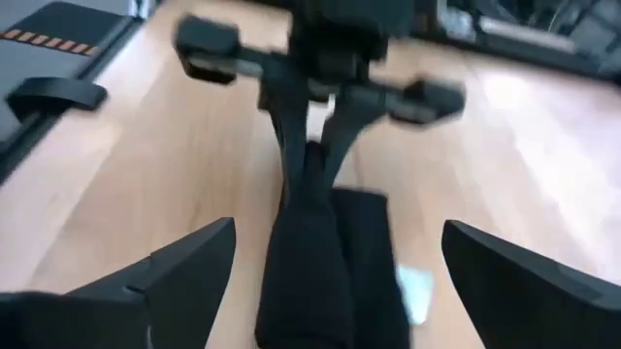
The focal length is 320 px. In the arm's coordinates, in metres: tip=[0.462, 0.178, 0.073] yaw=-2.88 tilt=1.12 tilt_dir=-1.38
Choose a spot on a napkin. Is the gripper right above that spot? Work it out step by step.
Napkin: pixel (320, 262)
Spot straight below the gripper: (315, 296)
Offset right in the picture ≈ 0.003 m
Offset up in the picture ≈ 0.018 m
Picture right, in the arm's axes = (cos(yaw), sin(yaw)) = (cos(-2.88), sin(-2.88)) = (-0.966, -0.259)
Picture up, in the arm's axes = (-sin(yaw), cos(yaw)) = (0.259, -0.966)
Move = offset right × picture right + offset up × picture up = 0.003 × (-0.966, -0.259) + 0.018 × (0.259, -0.966) = (0.002, -0.018) m
Target = tip + move = (0.462, 0.178) + (0.002, -0.018) = (0.464, 0.160) m
Distance to move = √(0.002² + (-0.018)²) = 0.018 m
Lined up (within 0.02 m)? 0.018 < 0.02, so yes
